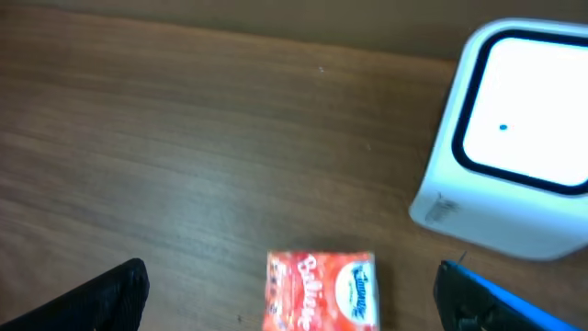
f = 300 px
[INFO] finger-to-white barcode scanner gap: 6in
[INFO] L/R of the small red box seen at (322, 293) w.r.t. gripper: right
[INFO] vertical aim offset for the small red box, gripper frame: down: 3in
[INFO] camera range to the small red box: 7in
